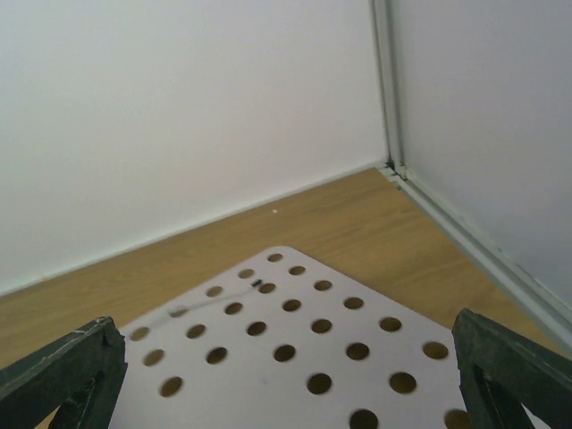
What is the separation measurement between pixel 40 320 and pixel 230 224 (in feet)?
0.956

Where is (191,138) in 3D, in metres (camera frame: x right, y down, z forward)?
(-0.141, -0.113, 0.514)

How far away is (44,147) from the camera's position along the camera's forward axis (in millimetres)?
475

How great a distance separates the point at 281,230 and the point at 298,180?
11.9cm

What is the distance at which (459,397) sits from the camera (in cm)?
25.1

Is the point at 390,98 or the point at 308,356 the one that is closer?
the point at 308,356

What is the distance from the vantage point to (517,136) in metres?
0.316

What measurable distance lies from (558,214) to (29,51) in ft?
1.936

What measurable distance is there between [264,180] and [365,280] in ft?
0.851

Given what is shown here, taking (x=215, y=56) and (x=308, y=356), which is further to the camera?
(x=215, y=56)

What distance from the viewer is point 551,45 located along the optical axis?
0.258 meters

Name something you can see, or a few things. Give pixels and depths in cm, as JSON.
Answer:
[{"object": "plate", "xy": [286, 357], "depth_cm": 30.7}, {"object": "metal corner post", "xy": [386, 85], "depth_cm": 52.3}]

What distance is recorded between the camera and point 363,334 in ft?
1.028

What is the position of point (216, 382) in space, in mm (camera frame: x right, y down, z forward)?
(-60, 141, 293)

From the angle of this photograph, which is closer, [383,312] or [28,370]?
[28,370]

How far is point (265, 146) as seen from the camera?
21.47 inches

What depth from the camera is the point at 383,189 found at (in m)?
0.520

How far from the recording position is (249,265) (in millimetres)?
436
